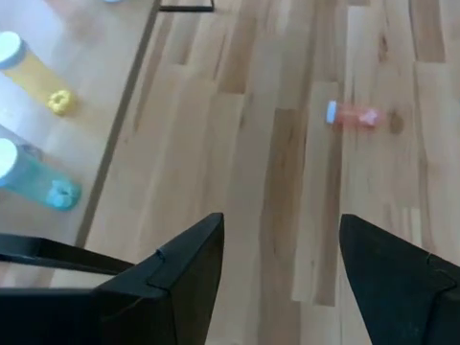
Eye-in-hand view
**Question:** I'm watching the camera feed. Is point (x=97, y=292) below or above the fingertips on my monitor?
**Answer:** below

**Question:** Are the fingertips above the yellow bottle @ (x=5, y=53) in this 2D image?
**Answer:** no

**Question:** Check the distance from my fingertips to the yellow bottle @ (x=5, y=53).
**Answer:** approx. 21.3 centimetres

